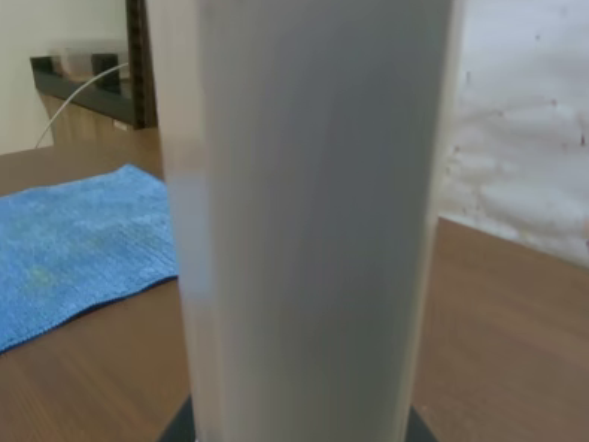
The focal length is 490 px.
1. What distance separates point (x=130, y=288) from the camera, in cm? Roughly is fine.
The picture puts point (x=130, y=288) at a depth of 41 centimeters.
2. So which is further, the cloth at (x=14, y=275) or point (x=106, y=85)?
Of the cloth at (x=14, y=275) and point (x=106, y=85), the camera is farther from point (x=106, y=85).
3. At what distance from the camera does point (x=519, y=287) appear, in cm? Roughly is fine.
The picture puts point (x=519, y=287) at a depth of 42 centimeters.
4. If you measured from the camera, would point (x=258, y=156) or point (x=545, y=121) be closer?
Of point (x=545, y=121) and point (x=258, y=156), the one nearer the lens is point (x=258, y=156).
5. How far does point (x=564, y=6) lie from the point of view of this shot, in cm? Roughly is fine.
The distance between the camera and point (x=564, y=6) comes out to 42 centimeters.
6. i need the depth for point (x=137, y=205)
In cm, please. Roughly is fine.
The depth of point (x=137, y=205) is 57 centimeters.
